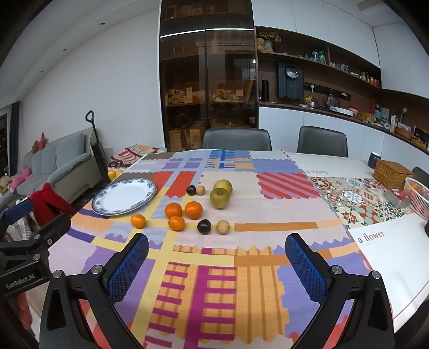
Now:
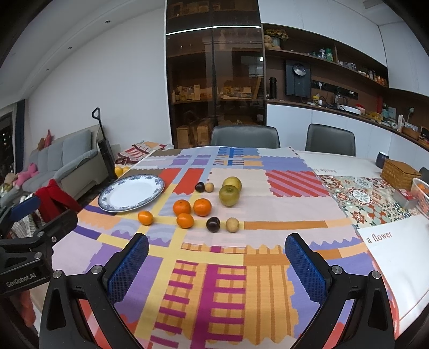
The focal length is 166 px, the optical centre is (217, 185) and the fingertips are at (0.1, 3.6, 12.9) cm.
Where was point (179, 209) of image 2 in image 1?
[171, 212]
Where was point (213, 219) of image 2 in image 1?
[204, 221]
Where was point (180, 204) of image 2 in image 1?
[172, 207]
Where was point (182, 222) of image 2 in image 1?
[174, 225]
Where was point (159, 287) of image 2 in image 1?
[152, 288]
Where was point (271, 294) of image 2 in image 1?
[262, 294]
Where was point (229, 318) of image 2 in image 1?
[221, 317]
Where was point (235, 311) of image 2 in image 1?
[226, 311]
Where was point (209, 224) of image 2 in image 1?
[200, 226]
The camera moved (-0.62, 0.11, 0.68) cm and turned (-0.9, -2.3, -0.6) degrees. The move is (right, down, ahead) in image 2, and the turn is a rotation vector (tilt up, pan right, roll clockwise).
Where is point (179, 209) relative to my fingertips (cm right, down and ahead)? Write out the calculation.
Match in image 1: (171, 212)
Lens distortion: small
With the camera's turn undone = (171, 212) rotated by (0.9, 2.3, 0.6) degrees = (178, 209)
Parallax in x = 178 − 179 = -1 px, too small to triangulate
Estimated depth ≈ 35.2 cm
Right of the camera ≈ -8.2 cm
Down from the camera ≈ 5.4 cm
From the fingertips = (right, down, depth) − fingertips = (-8.2, 5.4, 35.2) − (0.1, 3.6, 12.9) = (-8.3, 1.8, 22.3) cm
Is that point where the fingertips would close? no
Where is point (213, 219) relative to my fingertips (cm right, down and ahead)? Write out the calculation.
Match in image 1: (204, 221)
Lens distortion: small
With the camera's turn undone = (204, 221) rotated by (0.9, 2.3, 0.6) degrees = (210, 218)
Parallax in x = 210 − 213 = -3 px, too small to triangulate
Estimated depth ≈ 32.1 cm
Right of the camera = (x − centre x) × depth / focal length = (213 − 217) × 32.1 / 166 = -0.8 cm
Down from the camera = (y − centre y) × depth / focal length = (219 − 185) × 32.1 / 166 = 6.6 cm
From the fingertips = (right, down, depth) − fingertips = (-0.8, 6.6, 32.1) − (0.1, 3.6, 12.9) = (-0.9, 3.0, 19.2) cm
Is that point where the fingertips would close? no
